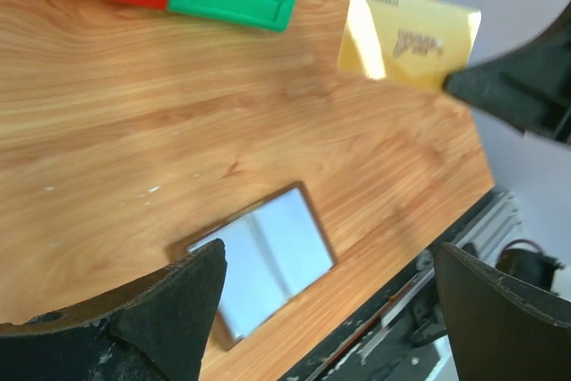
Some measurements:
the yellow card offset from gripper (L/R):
right 5 centimetres
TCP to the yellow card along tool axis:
15 centimetres
